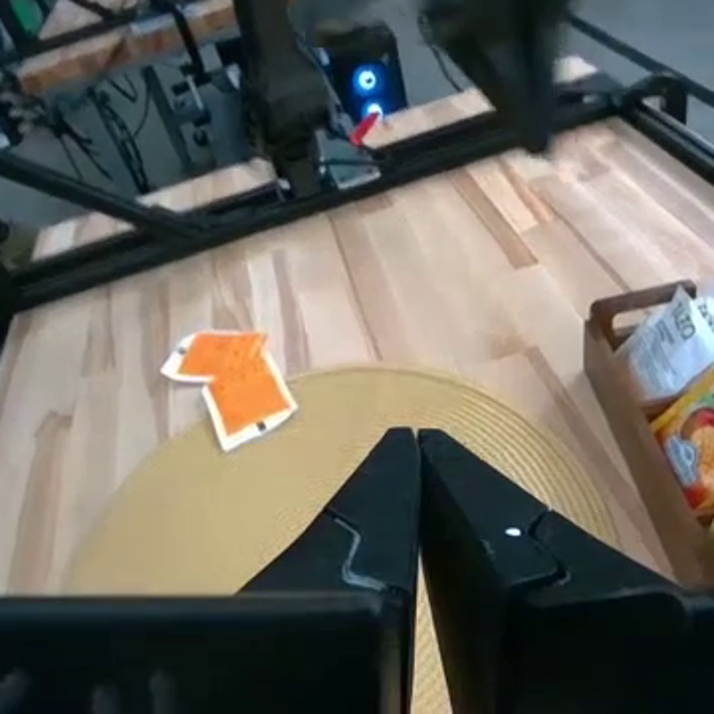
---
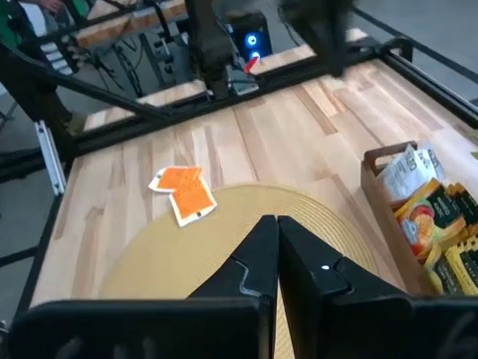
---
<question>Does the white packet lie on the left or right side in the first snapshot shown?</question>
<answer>right</answer>
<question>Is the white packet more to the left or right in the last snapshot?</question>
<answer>right</answer>
